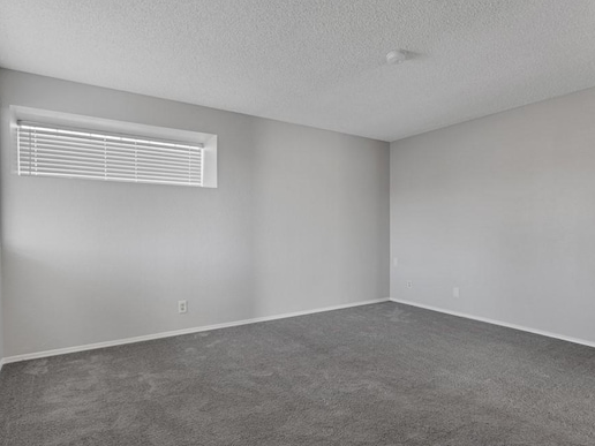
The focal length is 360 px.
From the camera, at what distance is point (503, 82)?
340cm

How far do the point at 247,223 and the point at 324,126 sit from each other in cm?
171

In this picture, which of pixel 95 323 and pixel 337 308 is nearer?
pixel 95 323

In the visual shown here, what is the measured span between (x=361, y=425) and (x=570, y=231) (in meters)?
3.10

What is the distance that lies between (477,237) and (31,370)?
4803mm

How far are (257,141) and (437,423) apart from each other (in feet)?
11.2

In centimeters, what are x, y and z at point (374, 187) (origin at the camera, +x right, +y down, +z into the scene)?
(117, -55, 551)

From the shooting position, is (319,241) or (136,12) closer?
(136,12)

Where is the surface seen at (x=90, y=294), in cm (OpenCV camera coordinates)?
(-196, 68, 331)

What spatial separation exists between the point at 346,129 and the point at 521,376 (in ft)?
11.3

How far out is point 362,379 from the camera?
273 cm

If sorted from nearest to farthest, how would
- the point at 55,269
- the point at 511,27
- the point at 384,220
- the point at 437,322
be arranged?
the point at 511,27 < the point at 55,269 < the point at 437,322 < the point at 384,220

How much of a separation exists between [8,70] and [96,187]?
1170mm

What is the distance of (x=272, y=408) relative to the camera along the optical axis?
227cm

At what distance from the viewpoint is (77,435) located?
6.39ft

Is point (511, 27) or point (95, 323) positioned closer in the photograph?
point (511, 27)

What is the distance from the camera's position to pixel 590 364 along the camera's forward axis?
3.10 m

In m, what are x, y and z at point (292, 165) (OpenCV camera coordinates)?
(-0.07, -0.76, 4.68)

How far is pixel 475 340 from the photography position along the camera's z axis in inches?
146

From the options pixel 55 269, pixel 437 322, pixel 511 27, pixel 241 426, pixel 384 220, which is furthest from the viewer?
pixel 384 220

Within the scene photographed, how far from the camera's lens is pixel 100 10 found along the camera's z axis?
2.19 meters

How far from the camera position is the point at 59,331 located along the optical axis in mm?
3153

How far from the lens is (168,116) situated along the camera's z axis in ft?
12.2
